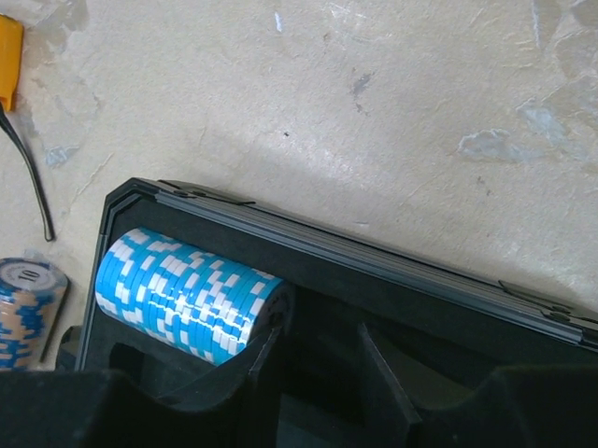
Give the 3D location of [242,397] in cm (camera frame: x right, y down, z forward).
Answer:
(-1.1, 3.3, 7.7)

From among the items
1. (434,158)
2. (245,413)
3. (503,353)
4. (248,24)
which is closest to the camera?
(245,413)

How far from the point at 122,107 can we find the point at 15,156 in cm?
9.2

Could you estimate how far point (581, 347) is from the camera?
0.371ft

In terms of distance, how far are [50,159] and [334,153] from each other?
0.183 m

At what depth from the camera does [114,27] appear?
9.25 inches

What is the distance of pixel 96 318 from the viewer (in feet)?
0.596

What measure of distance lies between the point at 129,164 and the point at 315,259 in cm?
14.6

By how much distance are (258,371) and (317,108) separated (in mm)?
135

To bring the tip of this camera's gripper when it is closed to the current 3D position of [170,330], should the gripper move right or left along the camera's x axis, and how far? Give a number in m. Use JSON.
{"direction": "left", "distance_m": 0.054}

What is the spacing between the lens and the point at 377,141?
18.3 cm

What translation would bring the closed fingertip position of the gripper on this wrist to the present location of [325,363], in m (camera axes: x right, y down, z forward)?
(0.003, 0.019, 0.017)

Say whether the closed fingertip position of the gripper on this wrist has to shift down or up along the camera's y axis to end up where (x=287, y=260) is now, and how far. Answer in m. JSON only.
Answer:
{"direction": "up", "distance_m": 0.025}

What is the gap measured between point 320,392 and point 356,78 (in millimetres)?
138

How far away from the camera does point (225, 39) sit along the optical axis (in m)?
0.209

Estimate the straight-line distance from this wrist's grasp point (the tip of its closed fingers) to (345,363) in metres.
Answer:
0.025

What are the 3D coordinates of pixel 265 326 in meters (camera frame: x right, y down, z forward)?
(-0.012, 0.036, 0.145)

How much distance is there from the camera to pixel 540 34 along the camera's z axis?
15.6 cm

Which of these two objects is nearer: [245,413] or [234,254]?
[245,413]

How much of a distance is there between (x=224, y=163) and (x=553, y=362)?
168mm

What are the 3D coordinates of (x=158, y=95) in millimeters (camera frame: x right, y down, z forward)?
(-76, -70, 227)

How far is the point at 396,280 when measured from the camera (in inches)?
5.18

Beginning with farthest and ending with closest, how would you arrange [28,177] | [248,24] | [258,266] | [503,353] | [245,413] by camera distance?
[28,177] → [248,24] → [258,266] → [503,353] → [245,413]

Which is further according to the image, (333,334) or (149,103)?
(149,103)

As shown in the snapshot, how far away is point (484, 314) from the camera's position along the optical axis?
122 mm

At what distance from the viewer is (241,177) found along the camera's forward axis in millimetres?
210

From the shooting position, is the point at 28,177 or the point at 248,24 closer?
the point at 248,24
